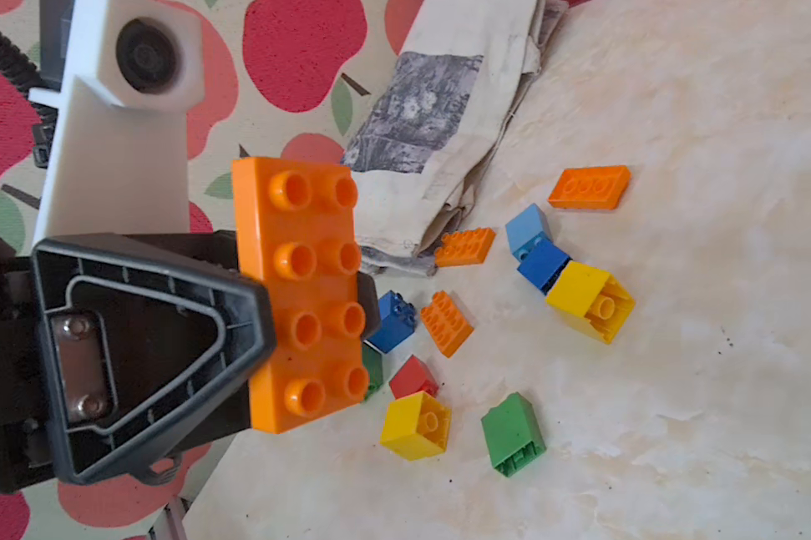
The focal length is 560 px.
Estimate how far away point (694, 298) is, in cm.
33.1
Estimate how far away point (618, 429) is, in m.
0.32
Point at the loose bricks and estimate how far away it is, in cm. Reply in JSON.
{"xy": [417, 424], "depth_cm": 39.8}
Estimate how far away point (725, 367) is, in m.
0.29
